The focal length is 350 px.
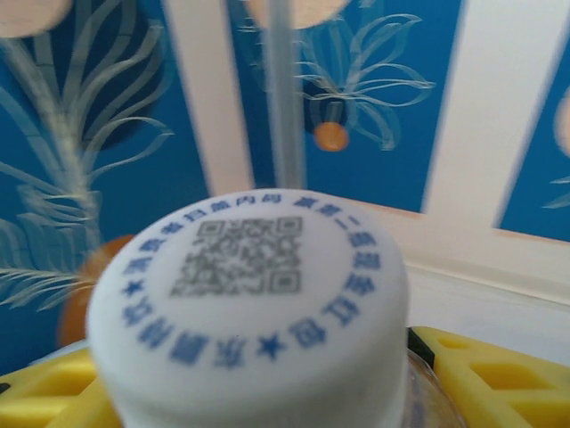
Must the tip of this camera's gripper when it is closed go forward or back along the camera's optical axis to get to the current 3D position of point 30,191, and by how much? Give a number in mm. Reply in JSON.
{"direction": "forward", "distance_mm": 193}

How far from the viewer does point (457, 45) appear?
49.2cm

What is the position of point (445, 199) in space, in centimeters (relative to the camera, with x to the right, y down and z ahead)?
(29.1, -2.6, 63.4)

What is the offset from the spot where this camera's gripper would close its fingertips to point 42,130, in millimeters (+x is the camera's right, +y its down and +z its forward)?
(-202, -103, 192)

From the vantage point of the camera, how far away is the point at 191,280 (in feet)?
0.204

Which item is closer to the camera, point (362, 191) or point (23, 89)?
point (23, 89)

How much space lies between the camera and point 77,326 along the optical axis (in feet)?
1.155

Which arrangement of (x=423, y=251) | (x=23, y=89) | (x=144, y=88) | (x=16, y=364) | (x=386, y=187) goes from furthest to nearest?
(x=423, y=251) → (x=386, y=187) → (x=144, y=88) → (x=16, y=364) → (x=23, y=89)

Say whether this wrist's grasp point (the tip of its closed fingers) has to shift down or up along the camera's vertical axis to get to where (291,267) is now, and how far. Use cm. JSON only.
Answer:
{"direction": "up", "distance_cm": 2.5}

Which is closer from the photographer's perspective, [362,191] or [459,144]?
[459,144]

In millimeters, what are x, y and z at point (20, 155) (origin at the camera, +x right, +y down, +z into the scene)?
(-210, -46, 274)

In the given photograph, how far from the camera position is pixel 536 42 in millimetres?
454

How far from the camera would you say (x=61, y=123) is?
0.298m

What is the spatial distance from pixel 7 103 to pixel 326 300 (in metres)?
0.310

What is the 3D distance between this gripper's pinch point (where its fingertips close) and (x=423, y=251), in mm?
687

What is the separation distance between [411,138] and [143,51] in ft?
1.430

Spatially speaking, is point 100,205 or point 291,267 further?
point 100,205

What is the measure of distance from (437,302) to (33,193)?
0.644 m

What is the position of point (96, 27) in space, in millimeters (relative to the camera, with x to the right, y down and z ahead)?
(-168, -166, 308)

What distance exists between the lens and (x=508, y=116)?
20.26 inches

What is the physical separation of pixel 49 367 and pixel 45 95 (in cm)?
28.8

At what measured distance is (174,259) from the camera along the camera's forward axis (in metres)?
0.067

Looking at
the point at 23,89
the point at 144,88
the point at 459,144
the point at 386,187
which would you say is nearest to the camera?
the point at 23,89

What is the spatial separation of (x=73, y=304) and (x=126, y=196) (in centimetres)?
12.0

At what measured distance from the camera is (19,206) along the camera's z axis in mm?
281

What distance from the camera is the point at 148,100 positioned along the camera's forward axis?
377 millimetres

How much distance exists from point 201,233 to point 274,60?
0.577 m
